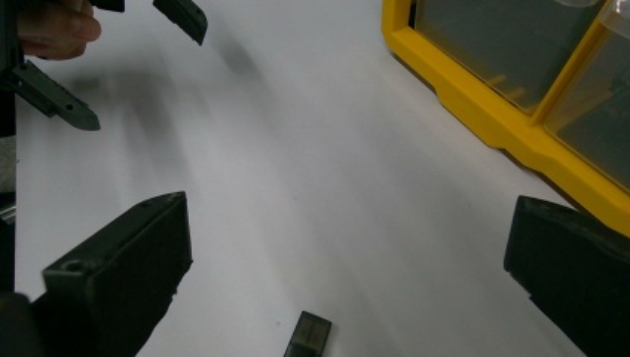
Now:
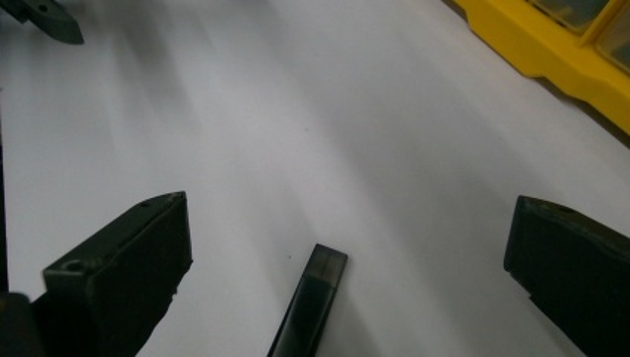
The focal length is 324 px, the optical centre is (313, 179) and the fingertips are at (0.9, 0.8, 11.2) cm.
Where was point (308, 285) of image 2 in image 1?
[295, 353]
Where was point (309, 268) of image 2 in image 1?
[296, 335]
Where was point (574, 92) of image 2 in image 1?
[531, 165]
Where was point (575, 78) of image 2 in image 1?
[530, 153]
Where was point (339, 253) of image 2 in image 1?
[323, 320]
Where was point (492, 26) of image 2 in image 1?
[457, 102]
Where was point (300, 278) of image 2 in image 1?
[288, 346]
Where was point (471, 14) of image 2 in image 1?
[439, 91]
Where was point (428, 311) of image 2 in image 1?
out of view
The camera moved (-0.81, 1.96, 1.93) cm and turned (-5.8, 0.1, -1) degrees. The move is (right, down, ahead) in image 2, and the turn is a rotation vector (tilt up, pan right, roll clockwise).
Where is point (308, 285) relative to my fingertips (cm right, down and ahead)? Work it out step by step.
Same point in image 1: (295, 353)
Lens distortion: small
With the camera's turn undone = (295, 353) rotated by (5.8, -0.1, 1) degrees = (293, 312)
Shift in y = 312 - 285 = 27 px
Pixels from centre = 312 - 179 = 133 px
Depth = (focal length * move down - pixels from centre * move ahead) / shift = (324 * 1.96 - 133 * 1.93) / 27 = (635.04 - 256.69) / 27 = 378.35 / 27 = 14.0 cm
Right of the camera = (x - centre x) * depth / focal length = (308 - 313) * 14.0 / 324 = -0.2 cm
Down from the camera = (y - centre y) * depth / focal length = (285 - 179) * 14.0 / 324 = 4.6 cm
From the fingertips = (right, down, depth) - fingertips = (-0.2, 4.6, 14.0) - (0.9, 0.8, 11.2) = (-1.1, 3.8, 2.8) cm
Between the fingers? no
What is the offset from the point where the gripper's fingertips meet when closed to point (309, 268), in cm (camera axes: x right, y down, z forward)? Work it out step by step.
Same point in image 1: (296, 335)
Lens distortion: small
With the camera's turn undone = (296, 335) rotated by (5.8, -0.1, 1) degrees = (294, 296)
Shift in y = 296 - 268 = 28 px
Pixels from centre = 296 - 179 = 117 px
Depth = (focal length * move down - pixels from centre * move ahead) / shift = (324 * 1.96 - 117 * 1.93) / 28 = (635.04 - 225.81) / 28 = 409.23 / 28 = 14.6 cm
Right of the camera = (x - centre x) * depth / focal length = (309 - 313) * 14.6 / 324 = -0.2 cm
Down from the camera = (y - centre y) * depth / focal length = (268 - 179) * 14.6 / 324 = 4.0 cm
From the fingertips = (right, down, depth) - fingertips = (-0.2, 4.0, 14.6) - (0.9, 0.8, 11.2) = (-1.1, 3.2, 3.4) cm
Between the fingers? no
